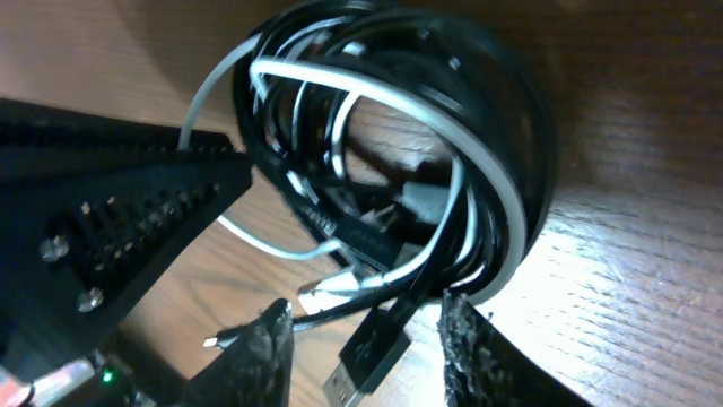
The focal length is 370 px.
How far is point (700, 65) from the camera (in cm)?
7.3
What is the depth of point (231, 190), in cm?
13.4
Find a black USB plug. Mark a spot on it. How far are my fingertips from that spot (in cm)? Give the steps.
Where the fingertips would meet: at (357, 336), depth ~ 9.5 cm
Black USB plug: at (375, 348), depth ~ 8.5 cm
Ahead = object depth - fingertip depth = 8.5 - 9.5 = -1.0 cm
Right of the fingertips ~ 0.4 cm
Down from the fingertips ~ -0.1 cm
Straight-line distance = sqrt(ahead**2 + right**2 + down**2) = sqrt((-1.0)**2 + 0.4**2 + (-0.1)**2) = 1.1 cm
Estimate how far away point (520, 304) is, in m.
0.118
